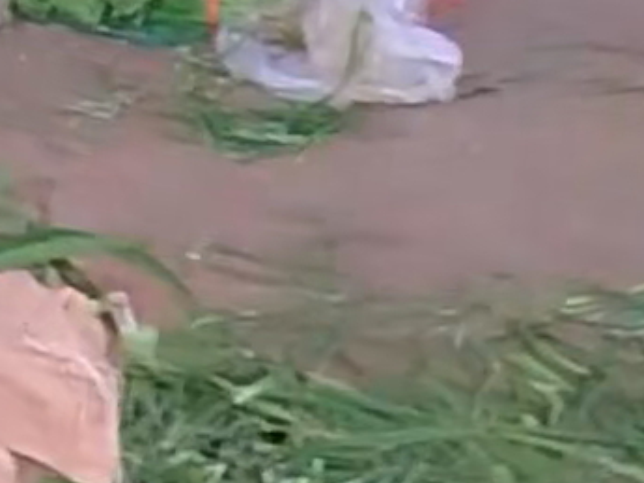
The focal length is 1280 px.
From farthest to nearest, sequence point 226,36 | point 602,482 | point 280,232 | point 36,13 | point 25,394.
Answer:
point 36,13 → point 226,36 → point 280,232 → point 602,482 → point 25,394

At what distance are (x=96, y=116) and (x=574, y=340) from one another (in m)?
0.824

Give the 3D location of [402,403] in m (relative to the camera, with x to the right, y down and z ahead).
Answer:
(0.071, 0.144, 1.141)

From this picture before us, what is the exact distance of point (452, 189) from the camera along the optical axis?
169.1 centimetres

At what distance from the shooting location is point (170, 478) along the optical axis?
0.987 m

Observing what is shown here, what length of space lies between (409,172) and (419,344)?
0.460m

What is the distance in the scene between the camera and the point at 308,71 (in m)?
1.910

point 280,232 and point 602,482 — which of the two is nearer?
point 602,482

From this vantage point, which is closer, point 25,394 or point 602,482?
point 25,394

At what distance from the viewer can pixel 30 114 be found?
1753 mm

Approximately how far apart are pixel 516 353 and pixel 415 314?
0.411 ft

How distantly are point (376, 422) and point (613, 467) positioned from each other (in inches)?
8.22

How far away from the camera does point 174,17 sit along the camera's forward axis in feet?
7.023

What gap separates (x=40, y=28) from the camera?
2185 mm

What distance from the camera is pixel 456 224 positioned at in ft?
5.317

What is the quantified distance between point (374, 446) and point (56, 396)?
547 mm

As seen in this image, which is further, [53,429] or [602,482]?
[602,482]

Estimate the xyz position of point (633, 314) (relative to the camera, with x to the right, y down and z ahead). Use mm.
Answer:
(325, 75, 1342)

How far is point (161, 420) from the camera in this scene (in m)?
1.114

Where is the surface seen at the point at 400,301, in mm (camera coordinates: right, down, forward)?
(85, 64, 1396)

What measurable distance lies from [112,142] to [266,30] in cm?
35.9

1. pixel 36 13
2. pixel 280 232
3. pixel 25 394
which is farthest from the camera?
pixel 36 13

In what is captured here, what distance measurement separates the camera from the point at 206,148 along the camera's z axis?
1707 mm
